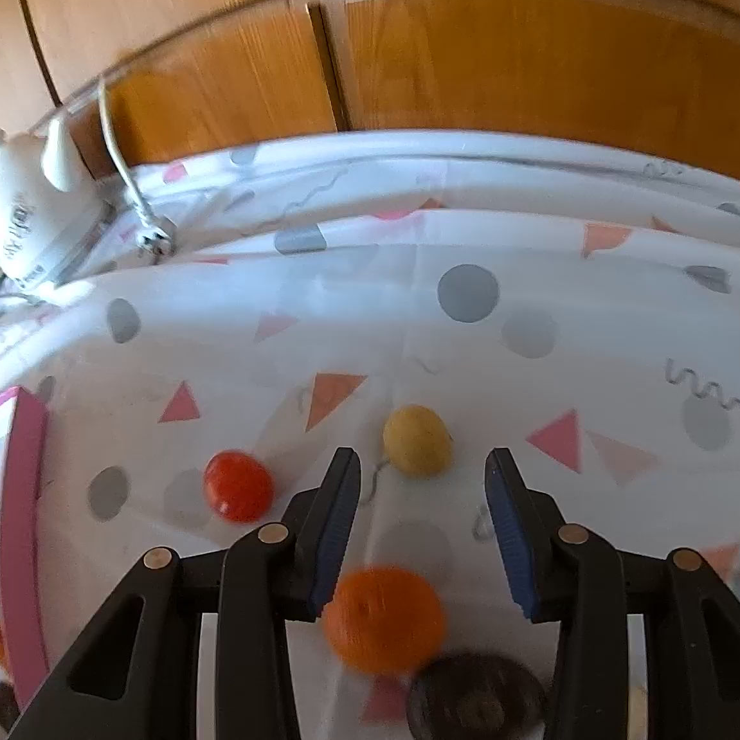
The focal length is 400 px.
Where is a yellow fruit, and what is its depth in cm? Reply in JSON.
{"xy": [417, 442], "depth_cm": 14.3}
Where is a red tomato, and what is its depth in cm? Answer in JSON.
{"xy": [237, 487], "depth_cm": 13.4}
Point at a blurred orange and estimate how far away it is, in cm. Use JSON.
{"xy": [385, 618], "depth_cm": 9.6}
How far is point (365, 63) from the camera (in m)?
0.238
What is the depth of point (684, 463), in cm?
14.2
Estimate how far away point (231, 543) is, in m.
0.138
